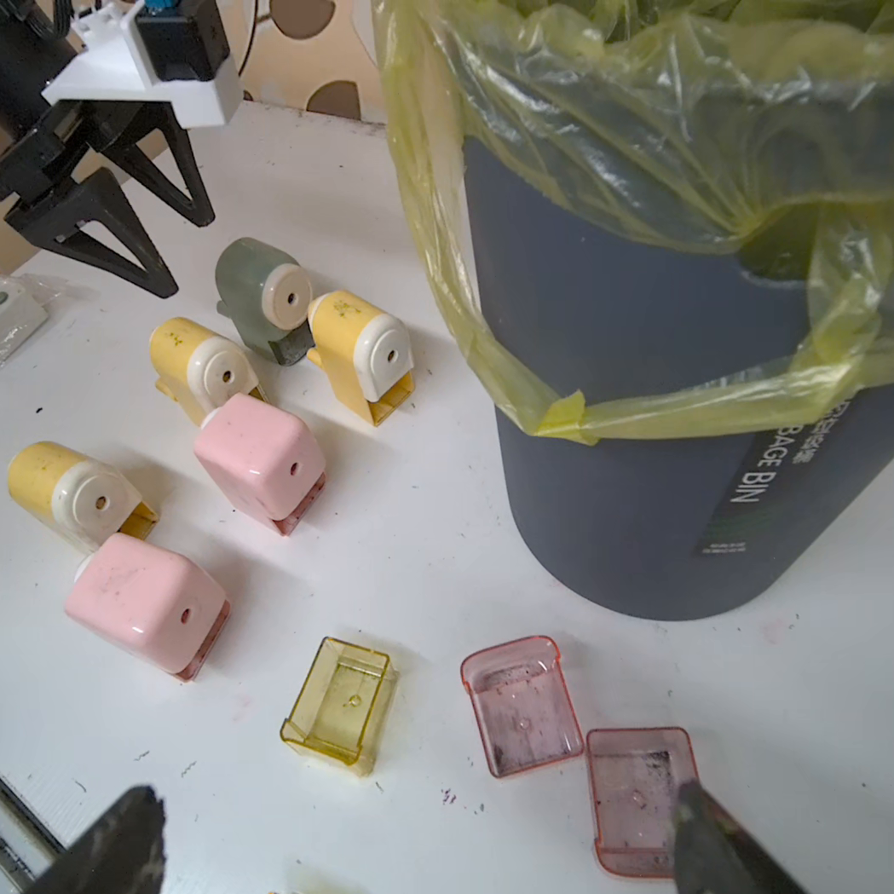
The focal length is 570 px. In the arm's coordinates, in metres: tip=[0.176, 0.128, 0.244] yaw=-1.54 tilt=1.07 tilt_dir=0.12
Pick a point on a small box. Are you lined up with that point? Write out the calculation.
Small box: at (512, 676)
Going straight down, the gripper lands at: (491, 892)
Error right in the image ≈ 0.020 m
Error up in the image ≈ 0.100 m
Image right, in the arm's axes = (cos(yaw), sin(yaw)) = (cos(-1.54), sin(-1.54)) = (0.031, -1.000)
Image up, in the arm's axes = (-sin(yaw), cos(yaw)) = (1.000, 0.031)
Move = error right × image right + error up × image up = 0.020 × (0.031, -1.000) + 0.100 × (1.000, 0.031) = (0.101, -0.017) m
Target = tip + move = (0.176, 0.128) + (0.101, -0.017) = (0.277, 0.111) m
Distance to move = √(0.101² + (-0.017)²) = 0.102 m
Lined up (within 0.02 m)? 0.102 ≥ 0.02, so no
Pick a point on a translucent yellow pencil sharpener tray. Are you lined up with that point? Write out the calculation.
Translucent yellow pencil sharpener tray: at (336, 722)
Going straight down, the gripper lands at: (491, 892)
Error right in the image ≈ -0.086 m
Error up in the image ≈ 0.080 m
Image right, in the arm's axes = (cos(yaw), sin(yaw)) = (cos(-1.54), sin(-1.54)) = (0.031, -1.000)
Image up, in the arm's axes = (-sin(yaw), cos(yaw)) = (1.000, 0.031)
Move = error right × image right + error up × image up = -0.086 × (0.031, -1.000) + 0.080 × (1.000, 0.031) = (0.077, 0.088) m
Target = tip + move = (0.176, 0.128) + (0.077, 0.088) = (0.253, 0.216) m
Distance to move = √(0.077² + 0.088²) = 0.117 m
Lined up (within 0.02 m)? 0.117 ≥ 0.02, so no
